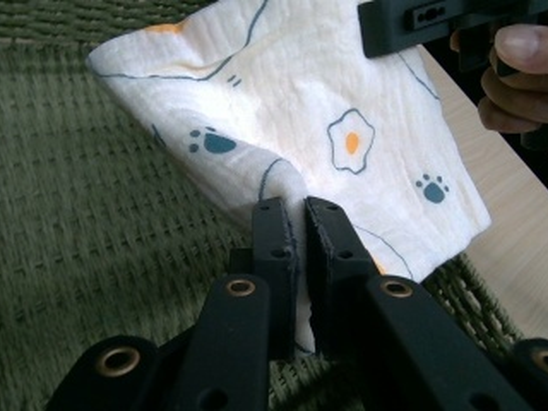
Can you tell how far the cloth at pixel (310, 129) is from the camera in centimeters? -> 17 centimetres.
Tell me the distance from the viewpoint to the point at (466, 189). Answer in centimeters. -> 19 centimetres.
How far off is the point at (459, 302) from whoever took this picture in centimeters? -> 23 centimetres.
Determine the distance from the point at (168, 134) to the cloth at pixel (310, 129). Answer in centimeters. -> 7 centimetres.
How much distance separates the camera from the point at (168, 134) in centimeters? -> 12 centimetres.
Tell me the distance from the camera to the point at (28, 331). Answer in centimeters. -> 20 centimetres.
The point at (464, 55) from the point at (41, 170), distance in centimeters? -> 28 centimetres.
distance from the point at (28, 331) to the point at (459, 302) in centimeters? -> 25 centimetres.
